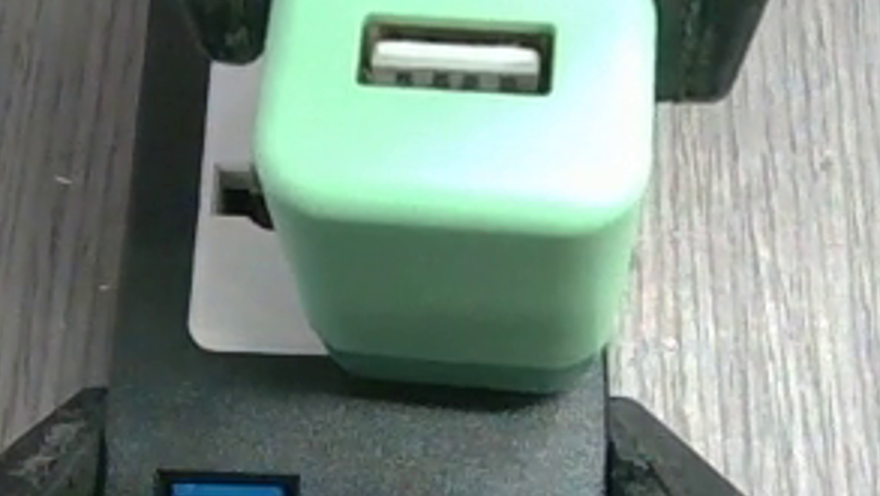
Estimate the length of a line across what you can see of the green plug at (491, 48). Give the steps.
True size ≈ 2.5 cm
Opposite edges: (268, 42), (652, 53)
Apparent size = √((652 − 268)² + (53 − 42)²) = 384 px
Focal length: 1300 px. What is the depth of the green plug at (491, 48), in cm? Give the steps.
Distance from the camera = focal length × true size ÷ apparent size = 1300 × 2.5 ÷ 384 = 8.5 cm
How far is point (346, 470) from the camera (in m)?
0.122
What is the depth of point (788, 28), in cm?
17.7
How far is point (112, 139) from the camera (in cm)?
16.7
